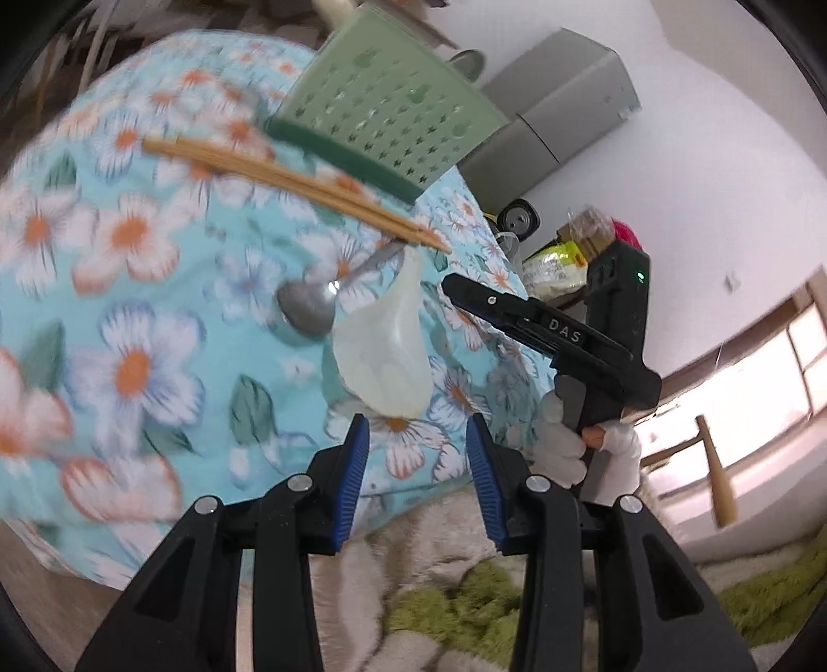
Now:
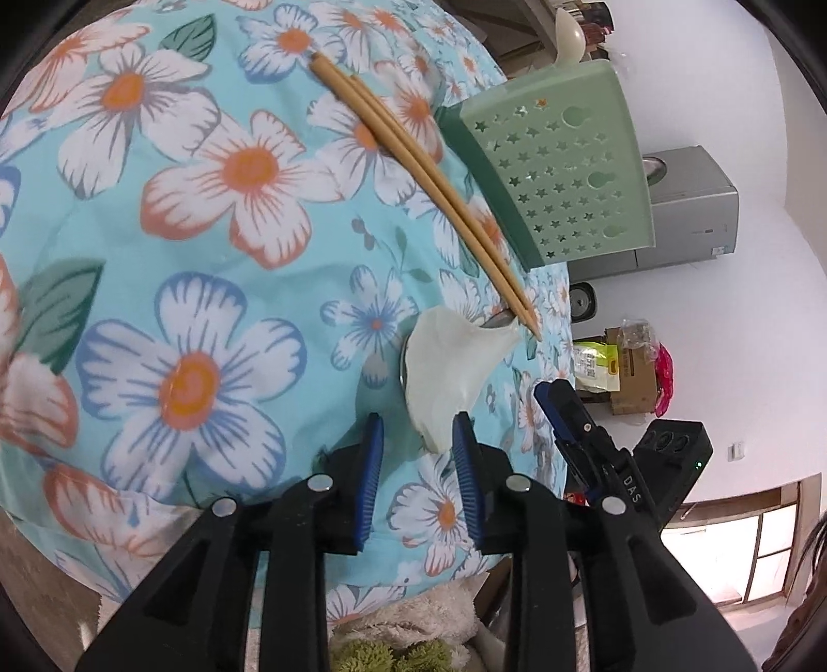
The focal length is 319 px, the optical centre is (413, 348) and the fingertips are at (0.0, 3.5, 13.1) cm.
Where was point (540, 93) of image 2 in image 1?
[327, 60]
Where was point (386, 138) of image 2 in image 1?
[216, 164]
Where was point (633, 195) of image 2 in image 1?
[456, 90]
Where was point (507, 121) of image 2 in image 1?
[316, 96]
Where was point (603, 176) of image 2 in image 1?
[418, 90]
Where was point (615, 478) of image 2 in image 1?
[543, 330]
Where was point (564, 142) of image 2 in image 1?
[369, 84]
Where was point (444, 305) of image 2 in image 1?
[314, 255]
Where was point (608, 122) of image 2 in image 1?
[394, 49]
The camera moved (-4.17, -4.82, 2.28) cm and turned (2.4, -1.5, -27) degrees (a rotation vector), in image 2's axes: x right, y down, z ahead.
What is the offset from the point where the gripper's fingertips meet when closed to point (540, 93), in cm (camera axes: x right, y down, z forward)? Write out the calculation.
In image 1: (327, 60)
Lens distortion: too large to triangulate
Depth by eye: about 15.0 cm
Right of the camera: about 8.5 cm
Down from the camera: about -17.2 cm
Offset = (right, down, depth) - fingertips = (8.5, -17.2, 15.0) - (0.0, 3.5, 13.1) = (8.5, -20.7, 1.9) cm
Would closing now pinch that exact spot? no
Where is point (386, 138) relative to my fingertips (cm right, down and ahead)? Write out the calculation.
In image 1: (216, 164)
Lens distortion: too large to triangulate
Depth by eye: about 13.2 cm
Right of the camera: about -1.3 cm
Down from the camera: about -10.3 cm
Offset = (right, down, depth) - fingertips = (-1.3, -10.3, 13.2) - (0.0, 3.5, 13.1) = (-1.3, -13.8, 0.1) cm
Would closing now pinch that exact spot? no
